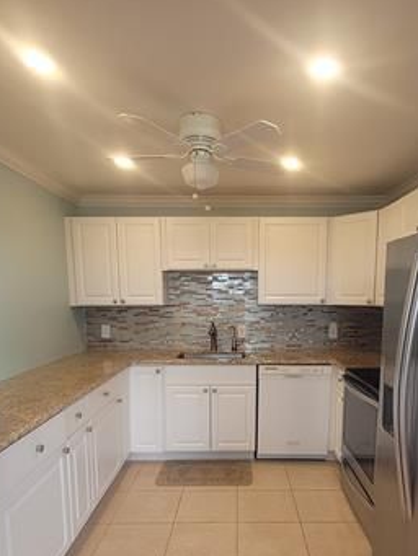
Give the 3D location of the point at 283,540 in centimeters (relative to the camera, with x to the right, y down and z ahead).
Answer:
(43, 152, 195)

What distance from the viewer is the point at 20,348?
2.70 metres

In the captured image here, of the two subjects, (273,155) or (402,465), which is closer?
(402,465)

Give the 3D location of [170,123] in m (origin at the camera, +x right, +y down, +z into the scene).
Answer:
(-0.18, -0.78, 2.24)

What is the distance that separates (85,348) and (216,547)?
2.31 meters

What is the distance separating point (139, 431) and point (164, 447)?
9.7 inches

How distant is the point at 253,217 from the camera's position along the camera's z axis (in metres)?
3.47

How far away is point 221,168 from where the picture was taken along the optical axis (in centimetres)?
288

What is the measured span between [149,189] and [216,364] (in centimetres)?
157

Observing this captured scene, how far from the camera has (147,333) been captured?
3.71 metres

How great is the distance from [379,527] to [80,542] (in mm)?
1652

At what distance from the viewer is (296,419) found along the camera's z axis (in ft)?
9.78

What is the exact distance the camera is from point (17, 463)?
1.48m

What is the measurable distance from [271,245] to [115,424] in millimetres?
1936

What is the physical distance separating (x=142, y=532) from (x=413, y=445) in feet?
5.65

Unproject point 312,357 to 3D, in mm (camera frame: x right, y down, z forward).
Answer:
(884, 698, 3121)

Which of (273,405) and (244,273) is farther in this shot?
(244,273)

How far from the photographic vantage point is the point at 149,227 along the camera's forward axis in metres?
3.48

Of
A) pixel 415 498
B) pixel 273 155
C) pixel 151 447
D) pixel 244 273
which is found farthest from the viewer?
pixel 244 273

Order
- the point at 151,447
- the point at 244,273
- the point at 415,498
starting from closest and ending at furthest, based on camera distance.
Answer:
1. the point at 415,498
2. the point at 151,447
3. the point at 244,273

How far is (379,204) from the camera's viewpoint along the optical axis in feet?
11.5

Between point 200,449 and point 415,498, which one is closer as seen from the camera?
point 415,498

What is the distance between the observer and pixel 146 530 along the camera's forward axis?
2.12 meters
